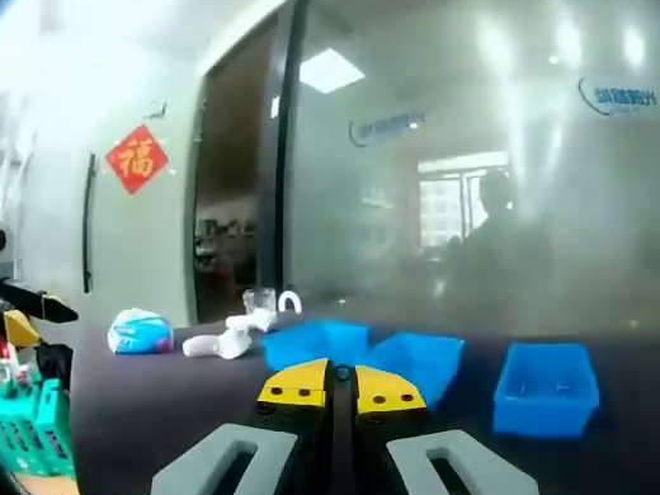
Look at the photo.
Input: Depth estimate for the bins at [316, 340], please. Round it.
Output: 0.51 m
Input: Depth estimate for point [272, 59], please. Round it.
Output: 0.94 m
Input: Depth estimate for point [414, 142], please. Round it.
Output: 0.62 m
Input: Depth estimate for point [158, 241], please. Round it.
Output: 1.41 m
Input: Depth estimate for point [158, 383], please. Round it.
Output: 0.31 m
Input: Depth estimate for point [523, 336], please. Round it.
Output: 0.45 m
